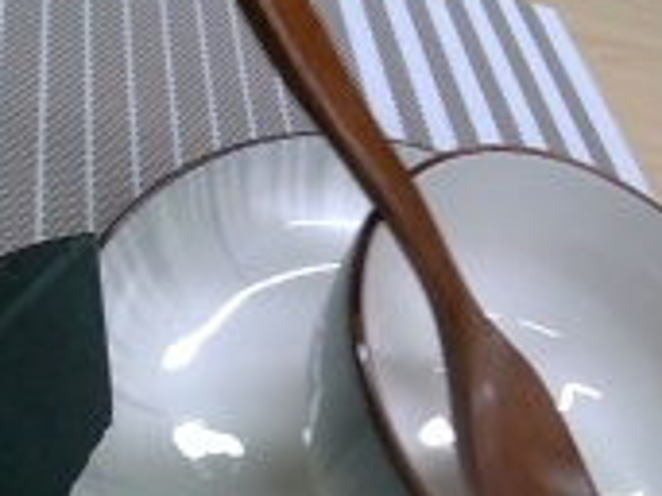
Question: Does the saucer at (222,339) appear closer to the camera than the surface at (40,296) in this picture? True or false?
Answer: False.

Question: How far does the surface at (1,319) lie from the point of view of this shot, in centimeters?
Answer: That's 7.3 cm.

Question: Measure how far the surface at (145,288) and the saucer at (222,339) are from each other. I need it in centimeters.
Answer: roughly 2.5 cm

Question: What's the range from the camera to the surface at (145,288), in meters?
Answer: 0.196 m or so.

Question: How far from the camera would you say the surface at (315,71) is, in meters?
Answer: I'd estimate 0.142 m.

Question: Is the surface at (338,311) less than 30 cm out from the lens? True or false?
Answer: True.

